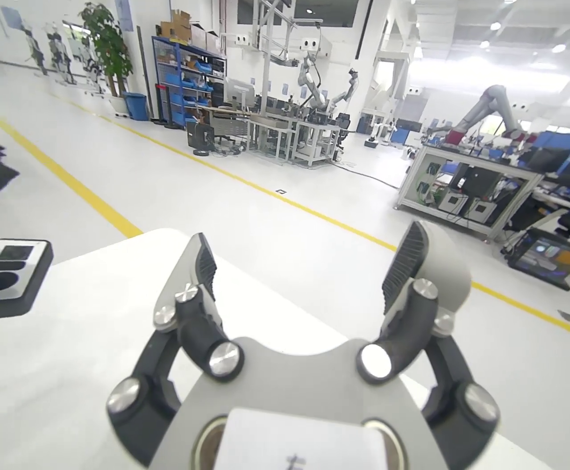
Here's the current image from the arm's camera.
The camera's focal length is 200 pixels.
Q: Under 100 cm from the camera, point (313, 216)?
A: No
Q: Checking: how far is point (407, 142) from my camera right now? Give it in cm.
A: About 740 cm
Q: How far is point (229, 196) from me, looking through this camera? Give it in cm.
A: About 239 cm
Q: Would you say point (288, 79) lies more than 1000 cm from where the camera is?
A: No
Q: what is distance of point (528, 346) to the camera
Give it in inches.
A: About 51 in
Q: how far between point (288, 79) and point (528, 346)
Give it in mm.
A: About 6970 mm
